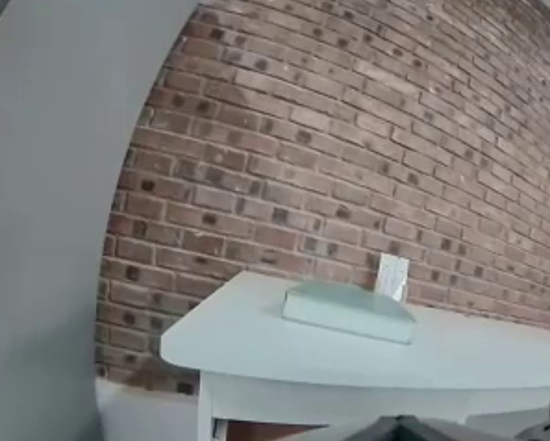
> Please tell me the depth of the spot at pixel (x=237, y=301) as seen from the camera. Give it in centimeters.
In this image, the depth of the spot at pixel (x=237, y=301) is roughly 39.6cm.
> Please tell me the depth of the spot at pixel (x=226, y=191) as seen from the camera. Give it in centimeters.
In this image, the depth of the spot at pixel (x=226, y=191) is roughly 80.3cm.
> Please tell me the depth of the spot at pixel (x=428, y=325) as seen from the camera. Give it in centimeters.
In this image, the depth of the spot at pixel (x=428, y=325) is roughly 45.8cm.
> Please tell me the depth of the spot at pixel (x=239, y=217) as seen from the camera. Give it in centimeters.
In this image, the depth of the spot at pixel (x=239, y=217) is roughly 79.8cm.
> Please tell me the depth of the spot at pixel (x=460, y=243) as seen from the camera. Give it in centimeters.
In this image, the depth of the spot at pixel (x=460, y=243) is roughly 81.5cm.
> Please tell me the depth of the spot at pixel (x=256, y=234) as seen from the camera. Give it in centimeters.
In this image, the depth of the spot at pixel (x=256, y=234) is roughly 79.7cm.
